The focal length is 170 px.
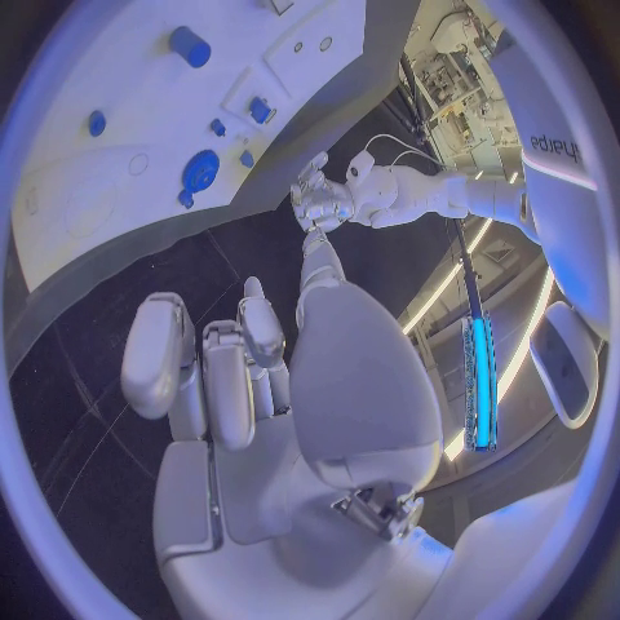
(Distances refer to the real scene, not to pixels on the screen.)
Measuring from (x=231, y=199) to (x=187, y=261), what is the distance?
2.012 feet

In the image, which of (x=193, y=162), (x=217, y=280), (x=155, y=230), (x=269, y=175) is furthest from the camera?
(x=217, y=280)

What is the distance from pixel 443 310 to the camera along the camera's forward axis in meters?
2.48

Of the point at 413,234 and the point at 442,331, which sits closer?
the point at 413,234

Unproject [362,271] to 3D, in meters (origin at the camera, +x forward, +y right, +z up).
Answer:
(1.116, 0.394, 0.203)

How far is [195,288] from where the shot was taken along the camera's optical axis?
80.0 cm

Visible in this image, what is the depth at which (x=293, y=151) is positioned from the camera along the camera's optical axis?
40.7 centimetres

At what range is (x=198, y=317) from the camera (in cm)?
77.0

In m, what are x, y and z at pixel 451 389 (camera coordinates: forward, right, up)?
(1.948, 2.220, -0.958)

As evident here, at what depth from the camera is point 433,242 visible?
3.647ft

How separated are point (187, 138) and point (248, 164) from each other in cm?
13.8

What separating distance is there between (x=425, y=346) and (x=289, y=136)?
111.51 inches

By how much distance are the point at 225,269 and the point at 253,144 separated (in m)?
0.82

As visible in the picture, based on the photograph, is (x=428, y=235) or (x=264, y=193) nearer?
(x=264, y=193)

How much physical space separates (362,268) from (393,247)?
26.4 centimetres

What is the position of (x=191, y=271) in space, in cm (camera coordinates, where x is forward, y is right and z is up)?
(80.7, -59.0, 16.1)

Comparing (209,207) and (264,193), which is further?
(264,193)

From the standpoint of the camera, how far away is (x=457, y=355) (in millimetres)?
1967

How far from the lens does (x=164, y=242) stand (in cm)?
26.4

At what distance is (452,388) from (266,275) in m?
2.84

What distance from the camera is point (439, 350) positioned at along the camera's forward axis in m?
2.25

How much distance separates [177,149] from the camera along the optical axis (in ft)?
0.46

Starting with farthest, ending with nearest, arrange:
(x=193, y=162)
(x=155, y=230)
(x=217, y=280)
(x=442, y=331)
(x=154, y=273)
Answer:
1. (x=442, y=331)
2. (x=217, y=280)
3. (x=154, y=273)
4. (x=155, y=230)
5. (x=193, y=162)
